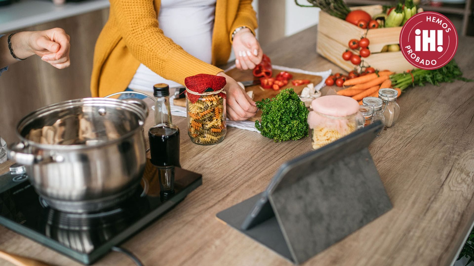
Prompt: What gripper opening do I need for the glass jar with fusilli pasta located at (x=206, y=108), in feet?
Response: It's about 0.3 ft across.

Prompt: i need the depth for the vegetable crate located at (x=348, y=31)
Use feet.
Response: Roughly 6.4 ft from the viewpoint.

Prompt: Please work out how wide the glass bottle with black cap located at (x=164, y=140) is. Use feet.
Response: Maybe 0.2 ft.

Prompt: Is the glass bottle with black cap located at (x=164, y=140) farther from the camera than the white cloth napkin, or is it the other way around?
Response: Probably the white cloth napkin.

